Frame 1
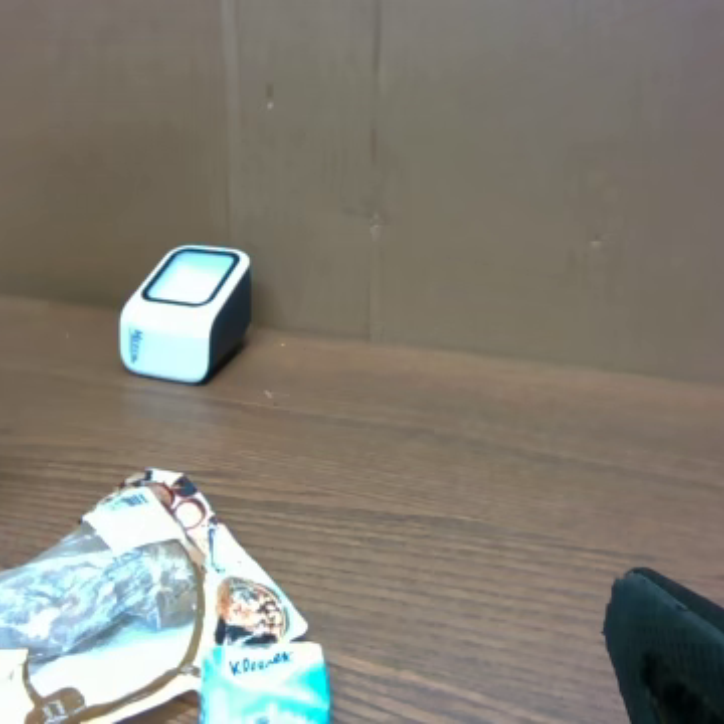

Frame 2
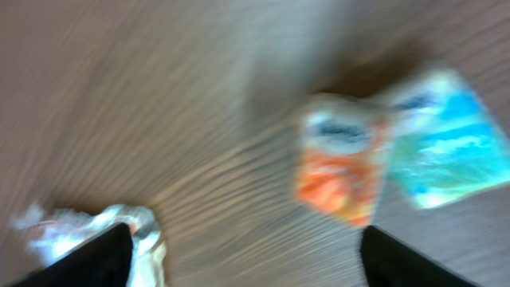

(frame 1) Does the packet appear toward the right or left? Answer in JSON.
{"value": "left"}
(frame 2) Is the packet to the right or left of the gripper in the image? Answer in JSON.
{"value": "right"}
